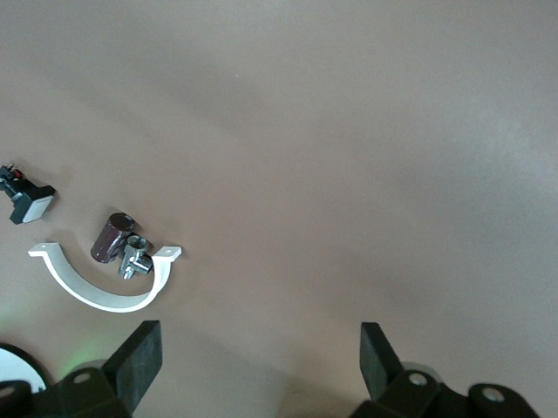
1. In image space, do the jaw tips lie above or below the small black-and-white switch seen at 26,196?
In the 2D image, the jaw tips are below the small black-and-white switch seen at 26,196.
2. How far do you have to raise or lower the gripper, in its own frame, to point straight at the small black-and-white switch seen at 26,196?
It's 6.2 cm up in the gripper's frame.
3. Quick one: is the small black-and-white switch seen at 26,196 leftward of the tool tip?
Yes
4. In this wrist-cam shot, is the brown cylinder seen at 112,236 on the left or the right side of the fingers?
Left, I think.
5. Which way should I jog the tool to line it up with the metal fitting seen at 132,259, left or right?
That's left.
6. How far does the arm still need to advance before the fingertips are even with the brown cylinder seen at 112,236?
The brown cylinder seen at 112,236: 22.1 cm.
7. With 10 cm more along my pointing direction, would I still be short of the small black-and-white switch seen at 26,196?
Yes
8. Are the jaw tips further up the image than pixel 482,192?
No.
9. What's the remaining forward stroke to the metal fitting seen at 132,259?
It's 23.8 cm.
